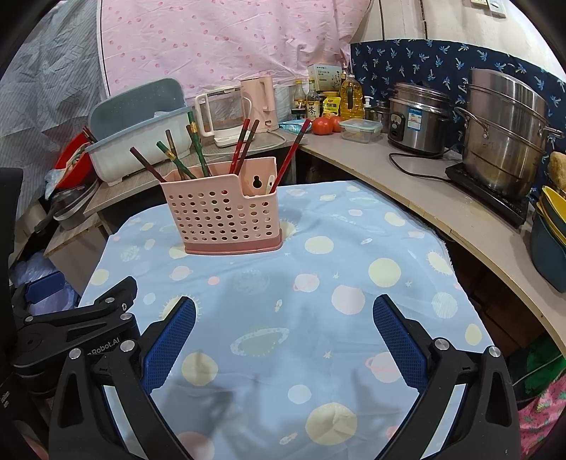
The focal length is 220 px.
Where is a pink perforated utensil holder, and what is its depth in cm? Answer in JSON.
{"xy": [223, 214], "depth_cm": 33.2}
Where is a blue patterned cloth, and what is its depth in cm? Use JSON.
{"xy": [283, 368], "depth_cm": 22.0}
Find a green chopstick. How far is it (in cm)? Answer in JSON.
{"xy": [160, 144], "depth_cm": 26.0}
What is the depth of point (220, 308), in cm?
29.0
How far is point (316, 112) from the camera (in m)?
0.96
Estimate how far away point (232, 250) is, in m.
0.38
